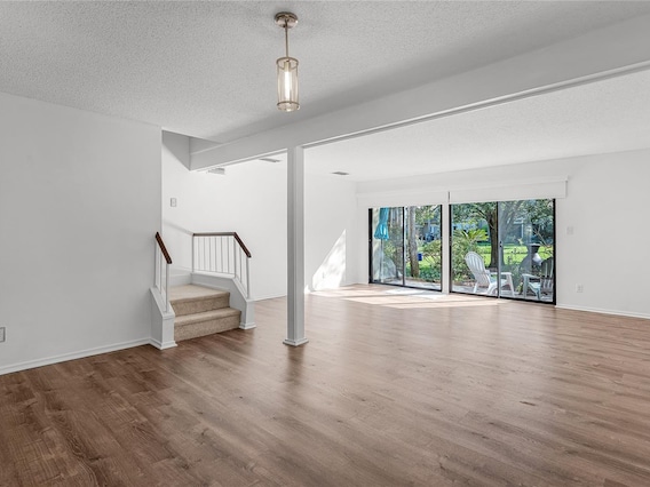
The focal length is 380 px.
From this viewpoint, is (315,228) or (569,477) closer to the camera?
(569,477)

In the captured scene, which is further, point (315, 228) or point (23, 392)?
point (315, 228)

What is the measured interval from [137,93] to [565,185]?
635cm

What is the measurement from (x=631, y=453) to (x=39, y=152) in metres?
5.16

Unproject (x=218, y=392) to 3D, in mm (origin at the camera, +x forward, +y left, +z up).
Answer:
(3001, 841, -1176)

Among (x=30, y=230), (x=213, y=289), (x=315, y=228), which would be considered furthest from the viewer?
(x=315, y=228)

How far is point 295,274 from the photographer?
4.28 meters

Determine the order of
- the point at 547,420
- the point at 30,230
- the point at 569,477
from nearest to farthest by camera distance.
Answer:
the point at 569,477 → the point at 547,420 → the point at 30,230

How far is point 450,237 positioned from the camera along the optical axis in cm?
785

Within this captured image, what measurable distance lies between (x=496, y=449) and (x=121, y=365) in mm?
3285

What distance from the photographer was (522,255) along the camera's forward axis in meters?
6.99

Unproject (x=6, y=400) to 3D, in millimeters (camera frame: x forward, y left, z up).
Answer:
(2903, 2404, -1188)

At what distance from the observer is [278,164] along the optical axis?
7554mm

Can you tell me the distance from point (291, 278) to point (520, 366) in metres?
2.47

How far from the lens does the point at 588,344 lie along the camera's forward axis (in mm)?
4197

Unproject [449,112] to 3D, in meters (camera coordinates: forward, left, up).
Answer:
(3.09, -1.02, 1.07)

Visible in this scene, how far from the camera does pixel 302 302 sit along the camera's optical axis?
443 centimetres

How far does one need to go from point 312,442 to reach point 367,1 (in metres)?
2.55

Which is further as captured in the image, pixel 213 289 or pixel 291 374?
pixel 213 289

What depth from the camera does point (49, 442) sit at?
7.58ft

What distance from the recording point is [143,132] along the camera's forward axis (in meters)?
4.38

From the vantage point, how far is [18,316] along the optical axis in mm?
3562

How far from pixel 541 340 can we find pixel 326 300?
3721mm
